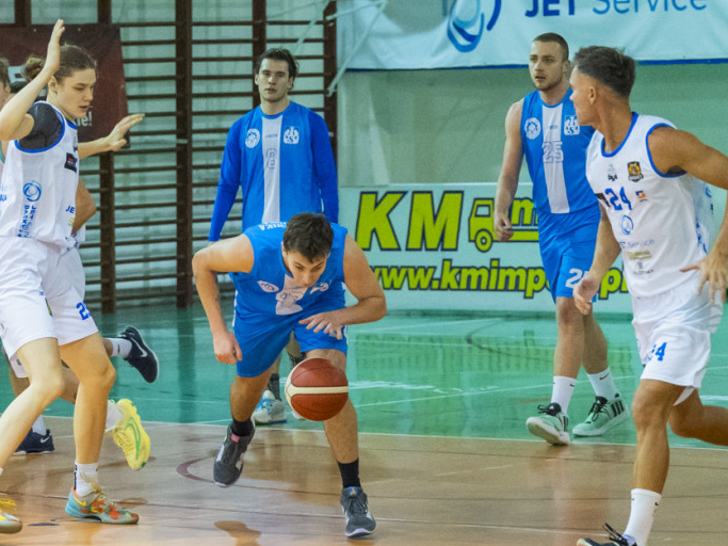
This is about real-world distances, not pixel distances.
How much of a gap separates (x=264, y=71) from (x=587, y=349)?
222 centimetres

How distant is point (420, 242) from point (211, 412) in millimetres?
12326

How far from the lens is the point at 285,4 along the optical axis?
115 feet

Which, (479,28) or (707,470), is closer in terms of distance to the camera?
(707,470)

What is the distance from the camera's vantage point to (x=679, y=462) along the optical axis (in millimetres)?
14458

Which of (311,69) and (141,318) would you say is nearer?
(141,318)

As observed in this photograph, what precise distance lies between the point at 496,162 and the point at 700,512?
2402 cm

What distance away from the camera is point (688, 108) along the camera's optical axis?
110 ft

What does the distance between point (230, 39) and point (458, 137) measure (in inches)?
155

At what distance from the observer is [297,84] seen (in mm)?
36291

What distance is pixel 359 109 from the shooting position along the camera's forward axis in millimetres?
37049

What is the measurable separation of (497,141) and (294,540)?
81.3ft

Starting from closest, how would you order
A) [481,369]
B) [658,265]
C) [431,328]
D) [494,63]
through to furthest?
[658,265]
[481,369]
[431,328]
[494,63]

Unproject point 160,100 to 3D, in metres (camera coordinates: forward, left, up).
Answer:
(33.37, 2.14, 1.81)

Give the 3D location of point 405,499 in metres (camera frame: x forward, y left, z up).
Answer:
(13.07, -0.17, -0.93)

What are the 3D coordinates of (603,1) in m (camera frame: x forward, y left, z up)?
(31.31, -2.36, 2.66)

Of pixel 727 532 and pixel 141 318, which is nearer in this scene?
pixel 727 532

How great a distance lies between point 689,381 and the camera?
10.4 meters

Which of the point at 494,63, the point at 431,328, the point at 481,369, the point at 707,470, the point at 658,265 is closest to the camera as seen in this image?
the point at 658,265

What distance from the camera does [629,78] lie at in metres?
10.9

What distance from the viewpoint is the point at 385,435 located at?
53.7ft

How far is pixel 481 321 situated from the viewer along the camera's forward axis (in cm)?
2825

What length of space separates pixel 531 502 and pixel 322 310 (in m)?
1.25
